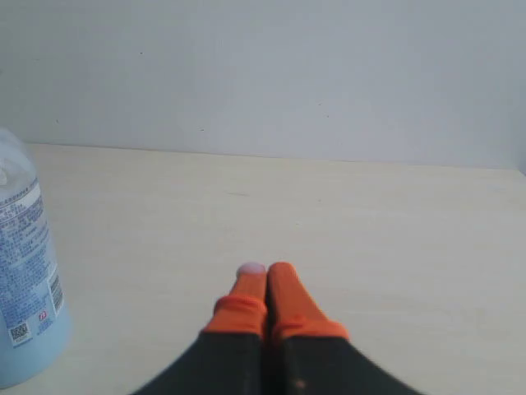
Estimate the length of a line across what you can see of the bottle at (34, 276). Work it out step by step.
True size ≈ 16.0 cm
Endpoints: (34, 164), (34, 374)
Size in the image = 374 - 164 = 210 px
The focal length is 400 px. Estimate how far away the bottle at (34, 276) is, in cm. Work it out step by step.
Distance = focal length * true size / size in the image = 400 * 16.0 / 210 = 30.5 cm
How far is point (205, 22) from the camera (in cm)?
59.1
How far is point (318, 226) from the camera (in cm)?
51.2
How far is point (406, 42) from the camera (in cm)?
59.3
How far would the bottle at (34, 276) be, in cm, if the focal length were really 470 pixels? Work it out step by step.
Distance = focal length * true size / size in the image = 470 * 16.0 / 210 = 35.8 cm
